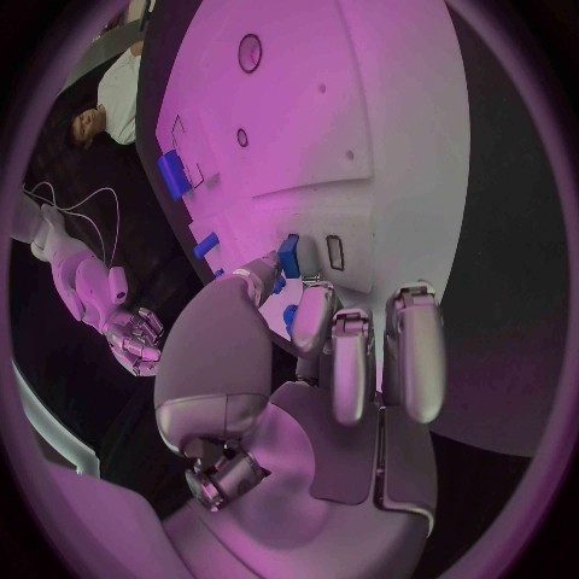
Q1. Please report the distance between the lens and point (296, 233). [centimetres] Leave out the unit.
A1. 13.0

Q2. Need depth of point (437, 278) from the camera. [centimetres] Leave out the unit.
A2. 8.0

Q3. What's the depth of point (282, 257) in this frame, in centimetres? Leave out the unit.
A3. 12.4

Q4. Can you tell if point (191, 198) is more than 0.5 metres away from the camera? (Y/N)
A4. N

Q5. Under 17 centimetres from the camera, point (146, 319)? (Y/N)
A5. N

